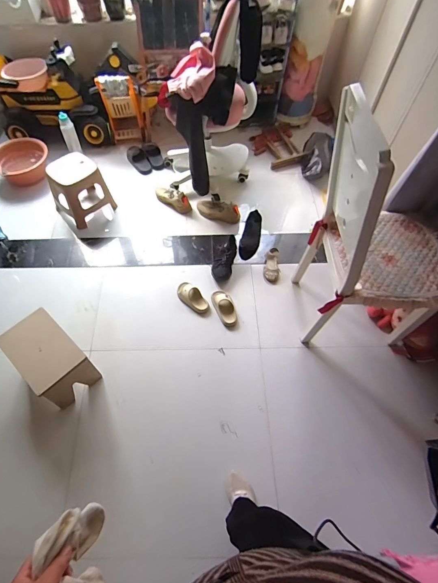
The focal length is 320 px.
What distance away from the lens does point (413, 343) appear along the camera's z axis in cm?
143.6

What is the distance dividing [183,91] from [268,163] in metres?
0.976

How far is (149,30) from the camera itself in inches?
77.30

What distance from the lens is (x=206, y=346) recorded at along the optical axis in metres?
1.463

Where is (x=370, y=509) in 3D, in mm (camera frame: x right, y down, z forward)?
(622, 909, 1258)

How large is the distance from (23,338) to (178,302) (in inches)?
27.26

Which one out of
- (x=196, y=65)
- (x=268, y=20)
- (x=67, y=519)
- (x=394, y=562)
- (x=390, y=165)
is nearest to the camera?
(x=67, y=519)

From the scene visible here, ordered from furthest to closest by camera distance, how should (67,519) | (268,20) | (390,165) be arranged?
(268,20)
(390,165)
(67,519)

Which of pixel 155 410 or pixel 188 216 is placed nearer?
pixel 155 410

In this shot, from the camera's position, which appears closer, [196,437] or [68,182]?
[196,437]

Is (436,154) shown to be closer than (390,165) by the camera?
No

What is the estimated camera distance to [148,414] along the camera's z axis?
126.0 centimetres

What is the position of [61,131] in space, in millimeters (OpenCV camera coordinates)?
(-1008, -994, 2065)

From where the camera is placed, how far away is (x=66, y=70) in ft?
6.661

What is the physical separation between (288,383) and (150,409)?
2.090ft

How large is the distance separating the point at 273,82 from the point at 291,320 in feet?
5.331

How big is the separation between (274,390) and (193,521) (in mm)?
641

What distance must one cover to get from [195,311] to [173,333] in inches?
5.84

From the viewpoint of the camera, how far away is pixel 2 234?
1.740 m

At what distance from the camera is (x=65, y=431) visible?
1.206 metres

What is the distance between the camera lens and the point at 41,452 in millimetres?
1171

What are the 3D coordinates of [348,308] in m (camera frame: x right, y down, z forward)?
(0.609, 0.095, 1.558)

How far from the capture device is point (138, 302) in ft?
5.107
